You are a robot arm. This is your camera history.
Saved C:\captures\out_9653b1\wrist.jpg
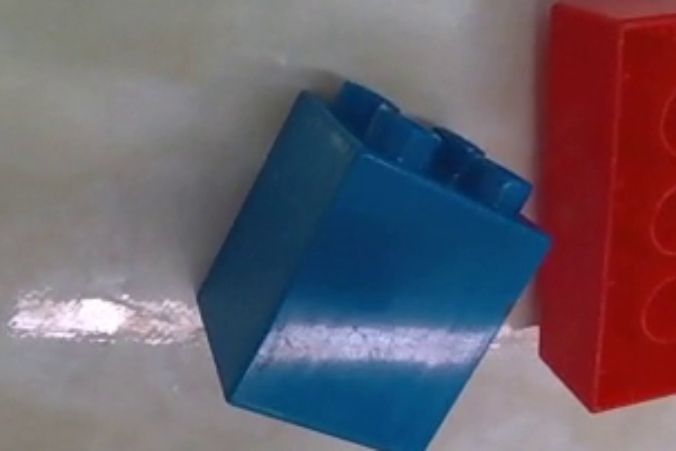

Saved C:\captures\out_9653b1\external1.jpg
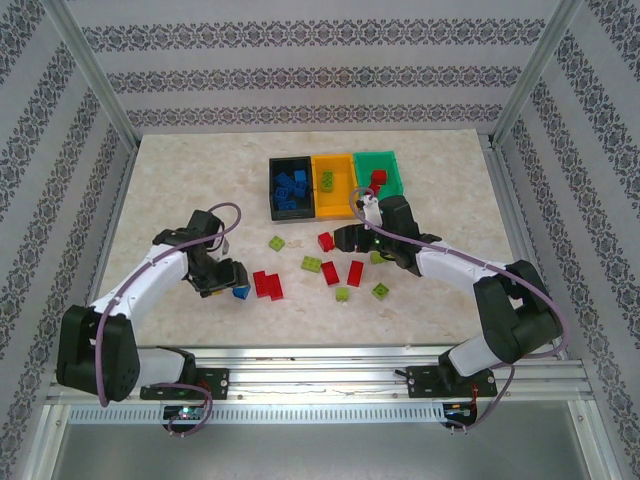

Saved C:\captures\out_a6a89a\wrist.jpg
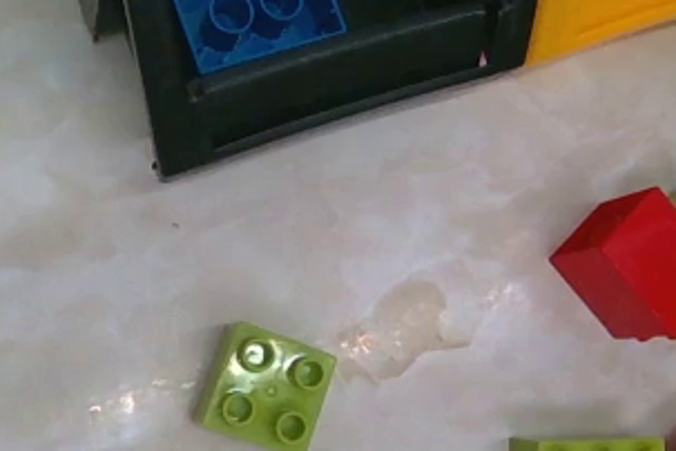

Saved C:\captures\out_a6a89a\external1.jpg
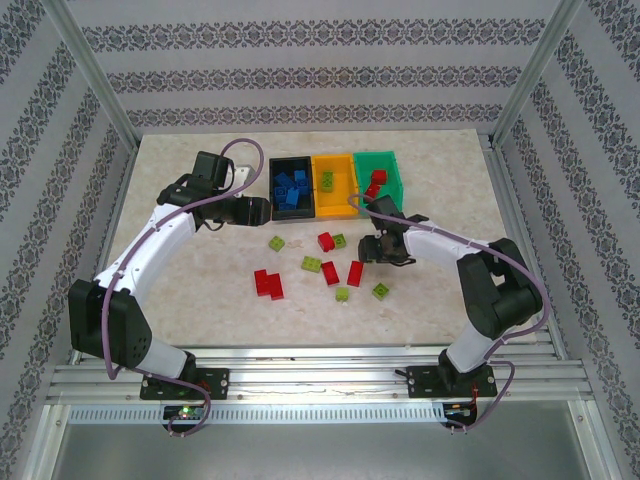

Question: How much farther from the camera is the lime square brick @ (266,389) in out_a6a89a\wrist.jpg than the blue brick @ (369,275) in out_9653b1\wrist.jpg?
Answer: 0.137 meters

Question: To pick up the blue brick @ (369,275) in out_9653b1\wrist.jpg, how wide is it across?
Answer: 0.043 meters

